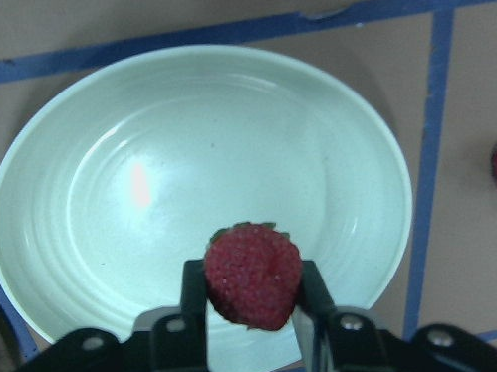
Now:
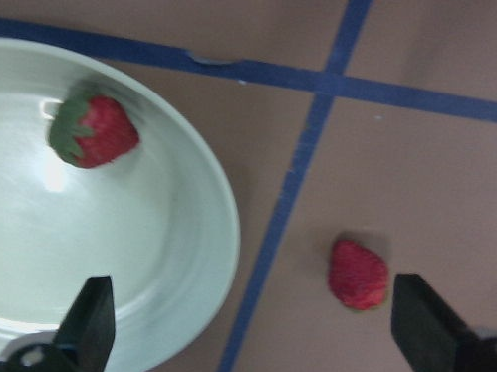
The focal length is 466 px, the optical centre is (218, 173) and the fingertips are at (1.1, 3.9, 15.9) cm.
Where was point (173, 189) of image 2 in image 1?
[323, 148]
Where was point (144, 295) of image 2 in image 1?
[320, 259]
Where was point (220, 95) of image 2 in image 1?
[341, 45]
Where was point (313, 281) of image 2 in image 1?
[483, 197]
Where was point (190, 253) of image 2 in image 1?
[356, 205]
